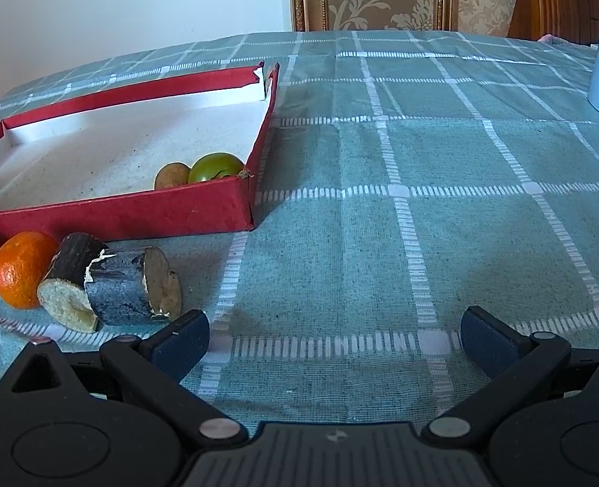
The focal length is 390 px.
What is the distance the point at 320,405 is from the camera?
0.134 metres

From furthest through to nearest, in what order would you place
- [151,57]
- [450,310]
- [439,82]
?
[151,57] > [439,82] > [450,310]

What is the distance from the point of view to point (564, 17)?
76.5 cm

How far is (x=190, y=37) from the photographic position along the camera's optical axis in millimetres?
815

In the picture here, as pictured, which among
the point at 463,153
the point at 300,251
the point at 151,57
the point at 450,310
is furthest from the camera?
the point at 151,57

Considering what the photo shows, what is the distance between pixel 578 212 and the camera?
0.198 metres

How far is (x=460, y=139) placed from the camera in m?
0.275

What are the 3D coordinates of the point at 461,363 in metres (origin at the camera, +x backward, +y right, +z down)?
(-0.139, 0.062, 0.048)

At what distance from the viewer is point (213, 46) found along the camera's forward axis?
1.858 ft

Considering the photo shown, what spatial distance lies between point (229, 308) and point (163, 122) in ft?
0.755

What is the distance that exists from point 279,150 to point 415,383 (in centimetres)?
19.4

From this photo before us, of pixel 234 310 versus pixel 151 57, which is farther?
pixel 151 57

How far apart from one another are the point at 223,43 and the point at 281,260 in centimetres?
52.2

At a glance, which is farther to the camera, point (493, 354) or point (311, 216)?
point (311, 216)

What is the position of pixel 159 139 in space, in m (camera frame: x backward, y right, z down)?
(-0.307, -0.118, -0.085)

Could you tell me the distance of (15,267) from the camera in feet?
0.525

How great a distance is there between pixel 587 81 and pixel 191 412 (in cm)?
57.8

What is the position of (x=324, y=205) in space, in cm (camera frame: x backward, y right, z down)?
(-22.3, 1.4, -2.1)

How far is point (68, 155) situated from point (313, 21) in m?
0.664

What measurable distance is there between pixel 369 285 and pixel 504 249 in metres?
0.076

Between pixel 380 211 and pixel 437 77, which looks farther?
pixel 437 77

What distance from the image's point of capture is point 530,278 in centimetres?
16.7

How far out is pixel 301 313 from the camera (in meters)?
0.168
